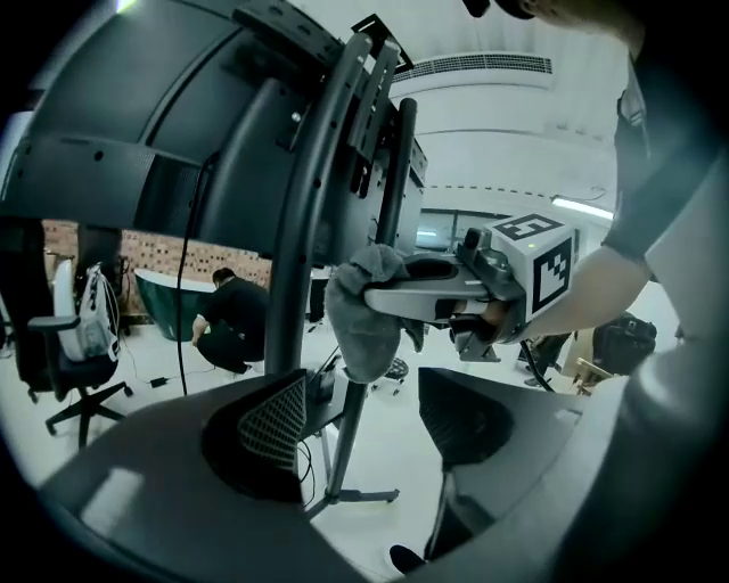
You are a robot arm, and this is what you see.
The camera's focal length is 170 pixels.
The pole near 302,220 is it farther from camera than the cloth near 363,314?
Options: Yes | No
Yes
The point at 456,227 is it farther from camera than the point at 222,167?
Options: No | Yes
Yes
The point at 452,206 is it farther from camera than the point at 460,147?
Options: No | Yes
Yes
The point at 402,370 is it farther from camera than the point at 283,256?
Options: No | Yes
Yes
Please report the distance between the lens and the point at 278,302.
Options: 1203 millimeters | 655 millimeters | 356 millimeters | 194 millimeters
194 millimeters
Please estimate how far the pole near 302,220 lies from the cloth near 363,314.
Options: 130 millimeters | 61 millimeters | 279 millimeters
130 millimeters
